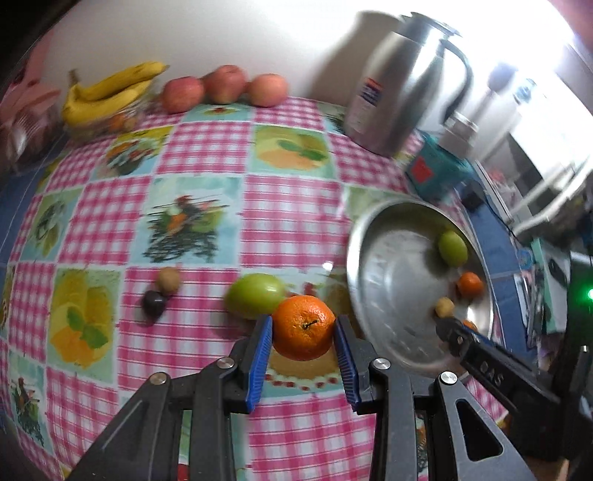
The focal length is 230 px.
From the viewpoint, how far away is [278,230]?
23.4 cm

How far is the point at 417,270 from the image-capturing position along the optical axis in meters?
0.256

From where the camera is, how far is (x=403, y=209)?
0.849ft

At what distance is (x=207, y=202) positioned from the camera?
23.1 centimetres

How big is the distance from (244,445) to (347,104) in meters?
0.571

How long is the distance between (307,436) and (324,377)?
0.058 m

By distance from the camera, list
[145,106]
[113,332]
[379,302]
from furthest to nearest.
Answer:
[145,106] → [379,302] → [113,332]

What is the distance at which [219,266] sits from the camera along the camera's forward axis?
20.5cm

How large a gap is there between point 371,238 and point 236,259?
0.483ft

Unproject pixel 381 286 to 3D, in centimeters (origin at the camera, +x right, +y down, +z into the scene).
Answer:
(8.7, 2.8, 23.4)

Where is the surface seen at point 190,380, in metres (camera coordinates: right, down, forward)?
(-0.041, 0.045, 0.070)

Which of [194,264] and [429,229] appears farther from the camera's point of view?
[429,229]

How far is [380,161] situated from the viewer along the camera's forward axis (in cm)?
33.0

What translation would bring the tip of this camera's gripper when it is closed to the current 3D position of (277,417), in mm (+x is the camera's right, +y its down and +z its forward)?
(-19, 98, 29)

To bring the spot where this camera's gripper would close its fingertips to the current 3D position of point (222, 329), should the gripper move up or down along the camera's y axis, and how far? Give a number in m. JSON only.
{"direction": "down", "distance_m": 0.025}

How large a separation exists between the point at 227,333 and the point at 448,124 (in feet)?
1.232

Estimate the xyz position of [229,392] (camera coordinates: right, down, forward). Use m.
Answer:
(-0.024, 0.045, 0.065)

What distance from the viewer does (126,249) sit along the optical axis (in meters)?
0.187

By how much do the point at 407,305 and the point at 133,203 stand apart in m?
0.338

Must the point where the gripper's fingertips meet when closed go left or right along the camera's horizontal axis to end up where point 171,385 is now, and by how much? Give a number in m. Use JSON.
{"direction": "left", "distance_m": 0.046}

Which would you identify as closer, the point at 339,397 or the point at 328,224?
the point at 339,397

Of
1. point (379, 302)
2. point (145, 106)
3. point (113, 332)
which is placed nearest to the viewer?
point (113, 332)

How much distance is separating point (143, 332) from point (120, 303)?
39 millimetres

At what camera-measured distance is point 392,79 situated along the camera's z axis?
0.227 m

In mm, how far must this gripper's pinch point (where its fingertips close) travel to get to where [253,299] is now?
51

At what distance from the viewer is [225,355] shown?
0.569ft

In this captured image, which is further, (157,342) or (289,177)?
(289,177)
